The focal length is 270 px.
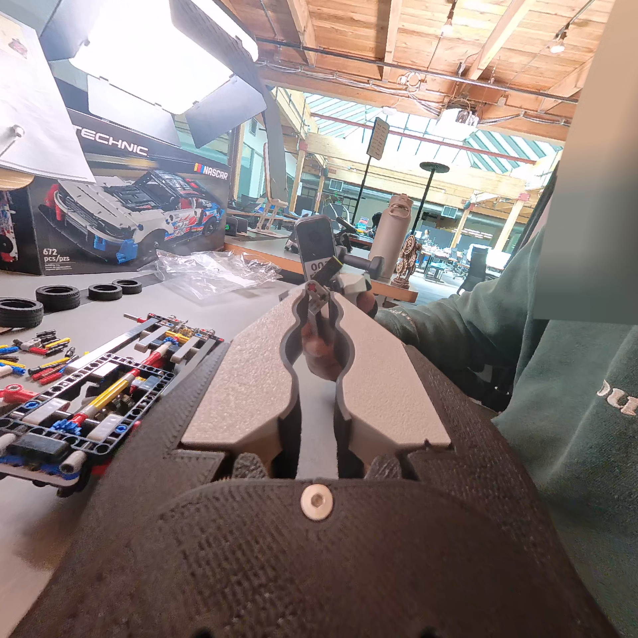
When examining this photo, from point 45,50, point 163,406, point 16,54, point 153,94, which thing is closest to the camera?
point 163,406

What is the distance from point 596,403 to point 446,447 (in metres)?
0.213

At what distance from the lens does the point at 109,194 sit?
1.596 feet

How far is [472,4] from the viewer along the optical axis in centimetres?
293.9

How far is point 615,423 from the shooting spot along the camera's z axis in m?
0.176

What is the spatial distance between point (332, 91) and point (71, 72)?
519.4cm

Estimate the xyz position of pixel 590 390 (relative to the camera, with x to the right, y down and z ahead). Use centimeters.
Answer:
(21.2, 5.6, 20.9)

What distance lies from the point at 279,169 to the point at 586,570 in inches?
58.16

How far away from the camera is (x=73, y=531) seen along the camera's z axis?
0.497 ft

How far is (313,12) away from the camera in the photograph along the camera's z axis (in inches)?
138.00

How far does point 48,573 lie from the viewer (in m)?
0.135

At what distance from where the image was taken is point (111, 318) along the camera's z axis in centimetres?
37.4

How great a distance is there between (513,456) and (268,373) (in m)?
0.066

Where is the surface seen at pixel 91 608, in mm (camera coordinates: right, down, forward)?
(-33, 42, 38)

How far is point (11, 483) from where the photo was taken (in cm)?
16.6

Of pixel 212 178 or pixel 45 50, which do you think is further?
pixel 212 178

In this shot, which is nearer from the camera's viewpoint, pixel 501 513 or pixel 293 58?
pixel 501 513

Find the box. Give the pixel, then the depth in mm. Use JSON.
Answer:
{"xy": [121, 214], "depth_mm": 512}

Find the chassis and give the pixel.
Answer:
(89,386)
